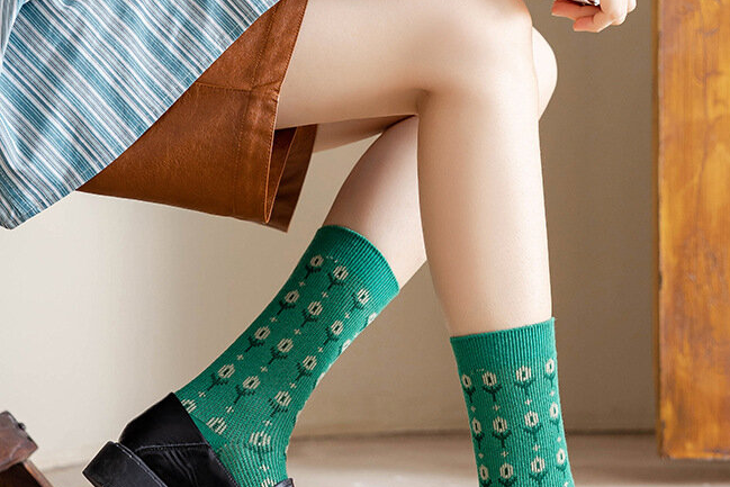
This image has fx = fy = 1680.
true distance the green patterned sock at <286, 358> to the ribbed sock cuff at <507, 343> (m): 0.20
depth to the ribbed sock cuff at <507, 343> (m): 1.28
the ribbed sock cuff at <507, 343> estimated length (m): 0.08
grip width for the green patterned sock at <286, 358> (m): 0.07
